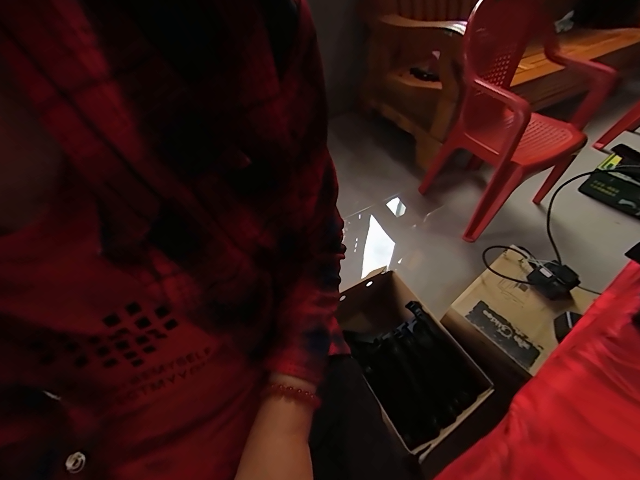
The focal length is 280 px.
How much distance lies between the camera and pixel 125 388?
205 millimetres

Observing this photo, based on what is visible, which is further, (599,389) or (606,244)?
(606,244)

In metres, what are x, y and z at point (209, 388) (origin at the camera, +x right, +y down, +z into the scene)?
(-0.101, 0.135, 0.251)

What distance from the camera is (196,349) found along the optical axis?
0.216 m

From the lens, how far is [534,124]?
1.132 metres

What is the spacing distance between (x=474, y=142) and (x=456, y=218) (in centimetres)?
36.3

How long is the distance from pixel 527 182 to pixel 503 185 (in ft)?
1.554

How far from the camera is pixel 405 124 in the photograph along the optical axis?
137.2cm

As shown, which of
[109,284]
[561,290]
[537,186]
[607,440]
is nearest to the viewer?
[109,284]

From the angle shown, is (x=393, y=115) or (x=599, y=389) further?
(x=393, y=115)

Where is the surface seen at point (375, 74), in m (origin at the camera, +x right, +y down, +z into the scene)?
(0.283, -0.845, 1.412)

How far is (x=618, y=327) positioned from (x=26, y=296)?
1.895 ft

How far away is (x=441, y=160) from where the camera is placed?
1226mm

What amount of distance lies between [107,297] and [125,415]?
0.374ft

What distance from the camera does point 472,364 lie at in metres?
0.632

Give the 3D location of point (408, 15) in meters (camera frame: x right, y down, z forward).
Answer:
(0.382, -0.969, 1.193)

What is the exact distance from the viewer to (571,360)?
1.096 ft

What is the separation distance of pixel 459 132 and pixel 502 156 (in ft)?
0.568

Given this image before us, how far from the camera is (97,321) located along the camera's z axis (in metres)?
0.163

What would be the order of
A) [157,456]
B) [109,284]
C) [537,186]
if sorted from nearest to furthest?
1. [109,284]
2. [157,456]
3. [537,186]

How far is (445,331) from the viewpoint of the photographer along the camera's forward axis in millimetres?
678

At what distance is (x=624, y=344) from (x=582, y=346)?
46 millimetres
